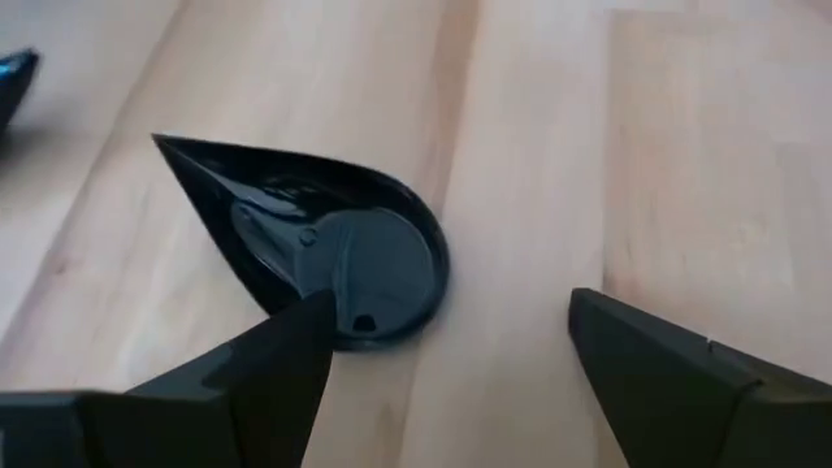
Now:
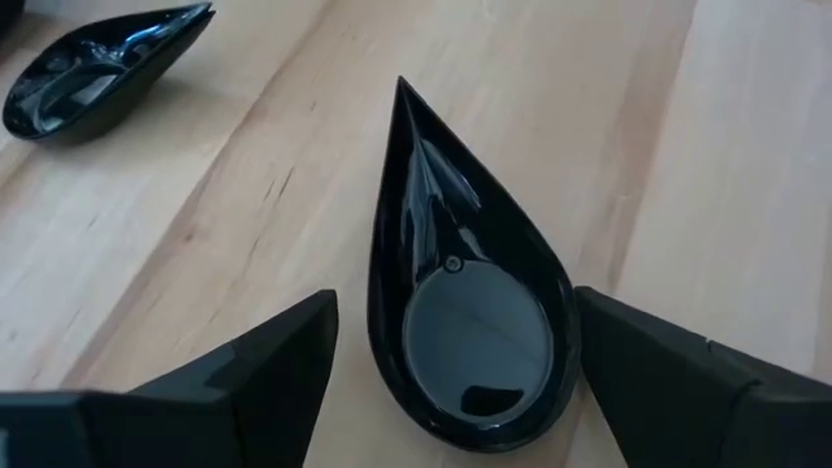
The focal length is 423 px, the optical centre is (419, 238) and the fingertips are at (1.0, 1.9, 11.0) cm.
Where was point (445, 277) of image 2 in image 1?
[308, 249]
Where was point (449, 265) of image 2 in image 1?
[303, 240]
